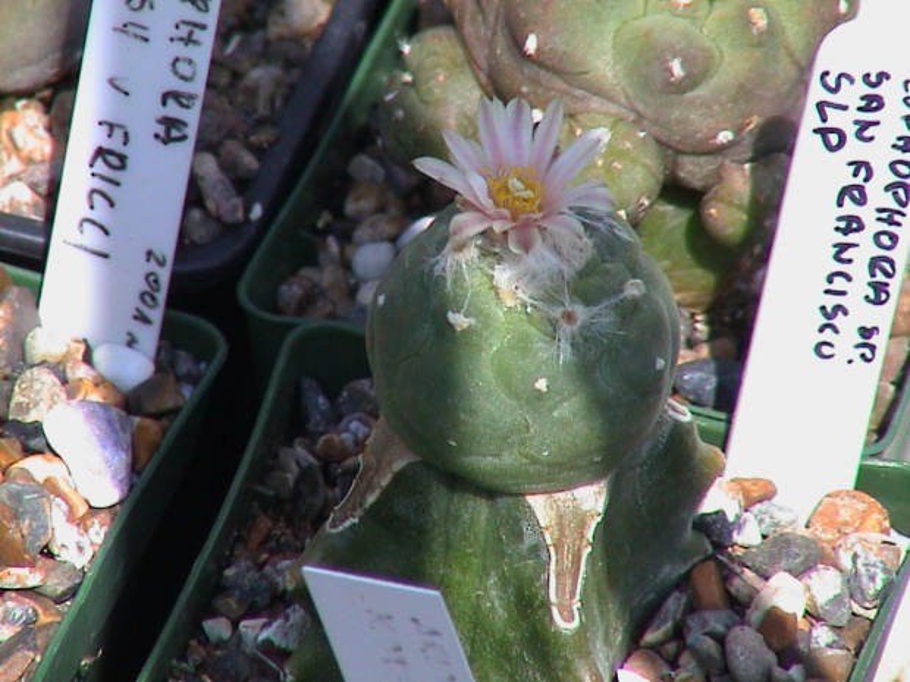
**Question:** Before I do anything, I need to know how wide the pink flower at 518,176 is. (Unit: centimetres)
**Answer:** 2.1 centimetres

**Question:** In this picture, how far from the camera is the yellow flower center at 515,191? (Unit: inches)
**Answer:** 8.1 inches

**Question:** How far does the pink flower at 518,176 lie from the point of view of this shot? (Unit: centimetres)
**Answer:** 20.7 centimetres

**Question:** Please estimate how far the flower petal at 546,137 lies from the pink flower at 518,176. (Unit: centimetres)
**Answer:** 0.6 centimetres

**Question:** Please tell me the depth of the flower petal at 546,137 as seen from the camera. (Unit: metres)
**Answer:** 0.208 metres

